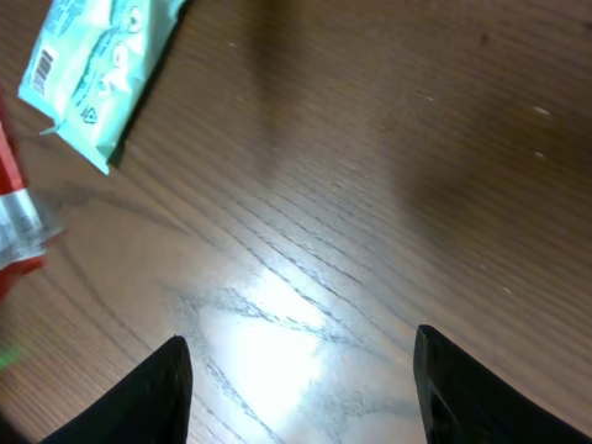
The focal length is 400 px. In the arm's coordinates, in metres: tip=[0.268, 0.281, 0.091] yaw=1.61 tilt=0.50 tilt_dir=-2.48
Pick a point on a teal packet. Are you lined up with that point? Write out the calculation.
Teal packet: pixel (102, 37)
Spot straight below the gripper: (357, 287)
Error right in the image ≈ -0.125 m
Error up in the image ≈ 0.124 m
Image right, in the arm's axes = (cos(yaw), sin(yaw)) = (cos(1.61), sin(1.61)) = (-0.039, 0.999)
Image up, in the arm's axes = (-sin(yaw), cos(yaw)) = (-0.999, -0.039)
Move = error right × image right + error up × image up = -0.125 × (-0.039, 0.999) + 0.124 × (-0.999, -0.039) = (-0.119, -0.130) m
Goal = tip + move = (0.268, 0.281) + (-0.119, -0.130) = (0.149, 0.151) m
Distance to move = √((-0.119)² + (-0.130)²) = 0.176 m
Lined up (within 0.02 m)? 0.176 ≥ 0.02, so no
